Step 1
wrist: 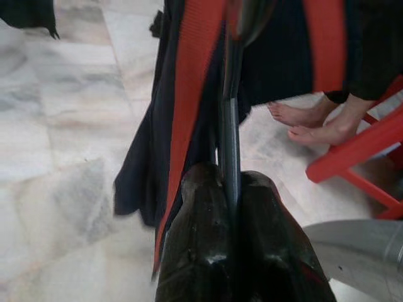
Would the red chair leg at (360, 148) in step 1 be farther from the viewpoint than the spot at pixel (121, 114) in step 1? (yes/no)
No.
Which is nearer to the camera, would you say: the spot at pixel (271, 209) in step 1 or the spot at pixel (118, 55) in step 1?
The spot at pixel (271, 209) in step 1.
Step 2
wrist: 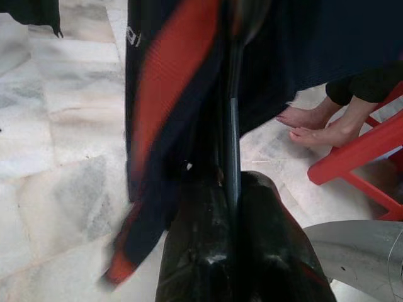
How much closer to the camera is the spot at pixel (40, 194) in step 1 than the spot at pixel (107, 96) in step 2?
19.6 cm.
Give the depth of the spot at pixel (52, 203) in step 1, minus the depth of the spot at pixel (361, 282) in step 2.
41.4 cm.
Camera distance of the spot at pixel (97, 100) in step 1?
Roughly 91.8 cm.
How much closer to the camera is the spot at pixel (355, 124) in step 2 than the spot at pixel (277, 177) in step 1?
13.3 cm.
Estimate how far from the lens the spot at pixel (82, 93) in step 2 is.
Roughly 91.1 cm.
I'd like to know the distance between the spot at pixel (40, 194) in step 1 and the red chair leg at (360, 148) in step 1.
Roughly 97.0 cm.
